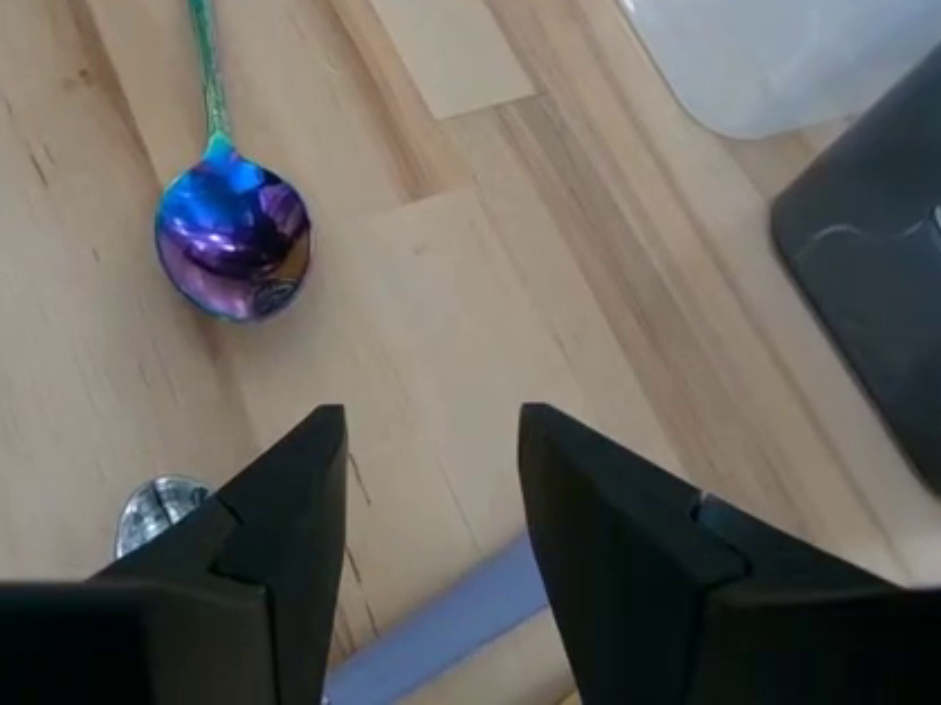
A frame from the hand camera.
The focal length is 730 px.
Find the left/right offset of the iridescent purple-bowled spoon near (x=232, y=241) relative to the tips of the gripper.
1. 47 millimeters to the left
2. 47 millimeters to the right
1
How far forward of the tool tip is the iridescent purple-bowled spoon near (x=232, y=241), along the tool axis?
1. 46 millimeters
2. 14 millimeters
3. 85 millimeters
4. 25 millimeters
3
